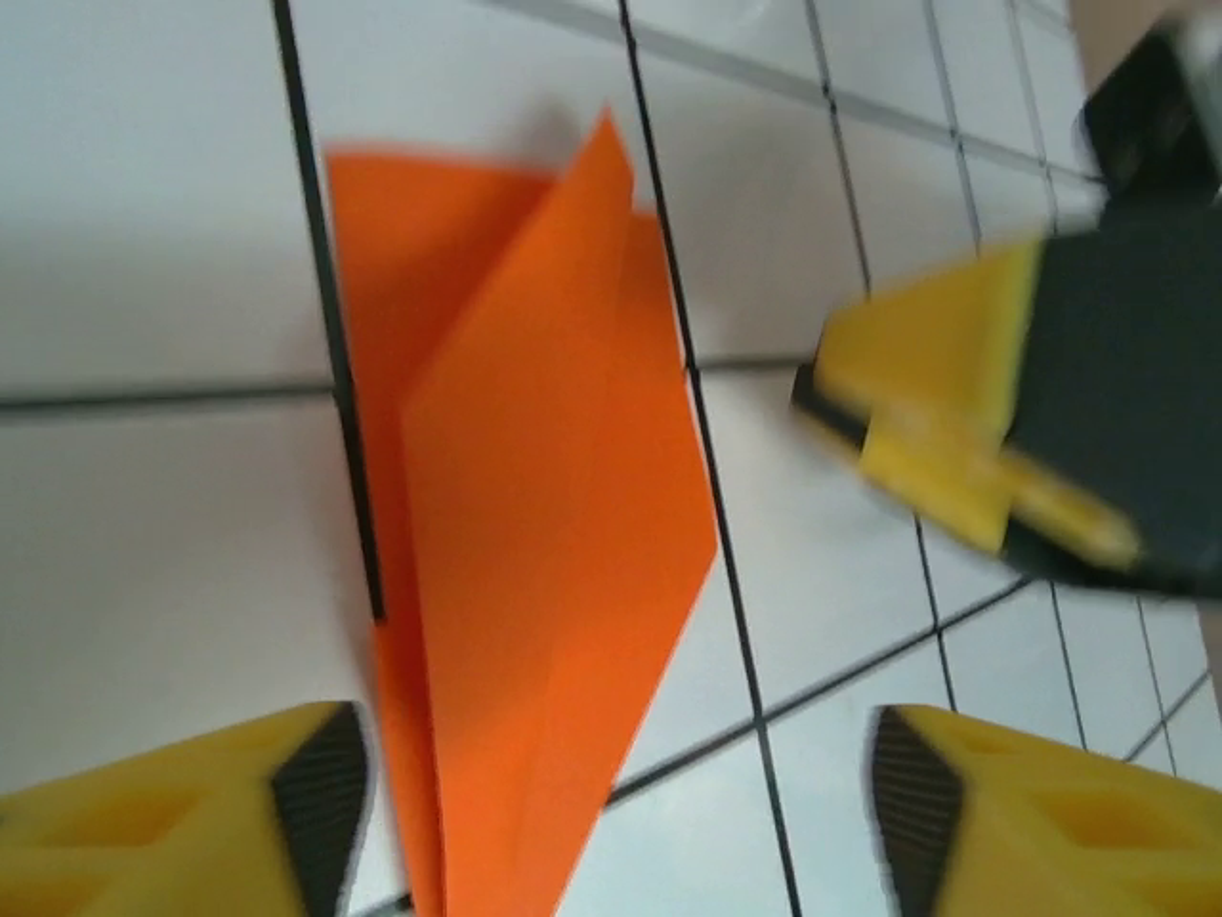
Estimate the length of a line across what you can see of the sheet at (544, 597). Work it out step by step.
Physical span ≈ 16.3 cm
Opposite edges: (504, 167), (570, 873)
Span in pixels = √((570 - 504)² + (873 - 167)²) = 709 px
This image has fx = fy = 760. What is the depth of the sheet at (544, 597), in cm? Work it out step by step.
Depth = focal length · physical span / span in pixels = 760 · 16.3 / 709 = 17.5 cm
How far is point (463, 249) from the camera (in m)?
0.171
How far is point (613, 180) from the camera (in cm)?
18.0
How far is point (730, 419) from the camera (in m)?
0.220
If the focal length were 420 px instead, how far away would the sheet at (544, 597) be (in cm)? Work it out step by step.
Depth = focal length · physical span / span in pixels = 420 · 16.3 / 709 = 9.7 cm
